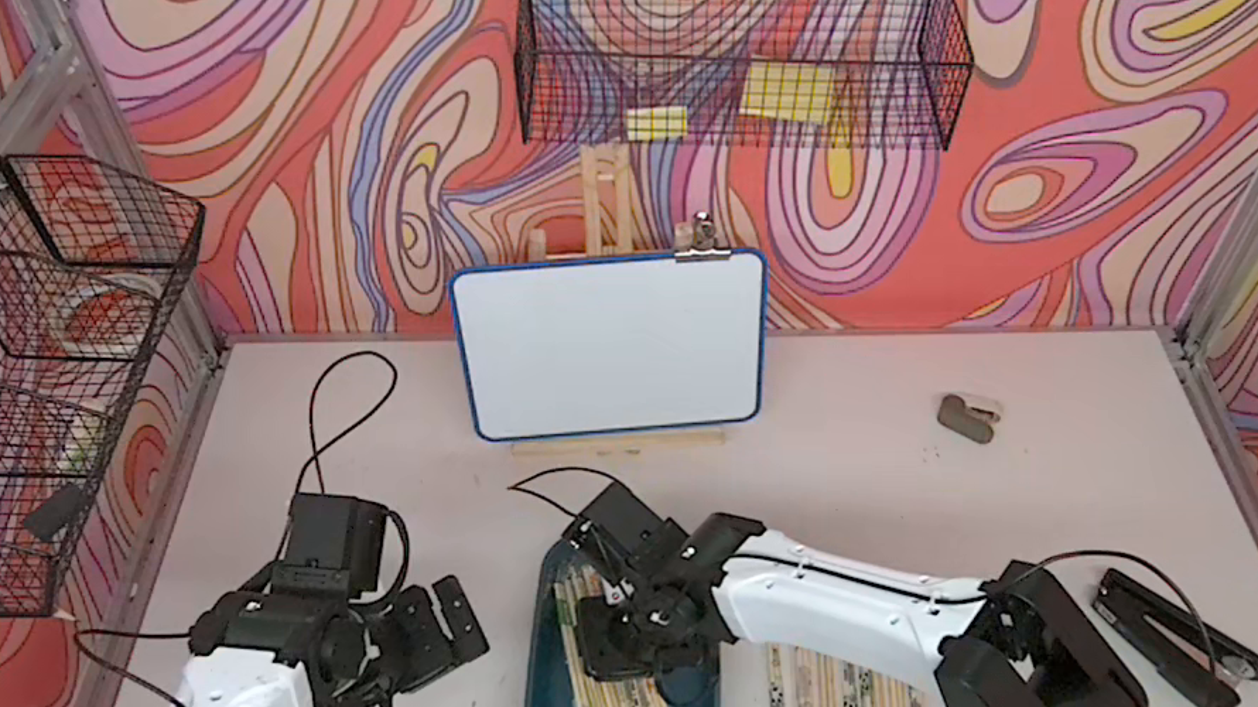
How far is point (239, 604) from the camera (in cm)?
60.0
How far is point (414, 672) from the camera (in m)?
0.756
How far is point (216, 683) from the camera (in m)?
0.543
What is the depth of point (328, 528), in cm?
66.6
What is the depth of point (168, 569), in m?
1.028
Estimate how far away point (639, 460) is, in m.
1.122
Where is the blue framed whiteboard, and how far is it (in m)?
(563, 366), 1.046 m
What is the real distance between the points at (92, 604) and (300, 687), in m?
0.590
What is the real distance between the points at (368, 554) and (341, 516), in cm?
3.6
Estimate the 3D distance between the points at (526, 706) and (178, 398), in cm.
63.7
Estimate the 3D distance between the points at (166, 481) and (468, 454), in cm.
36.3
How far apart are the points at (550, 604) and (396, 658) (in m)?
0.249
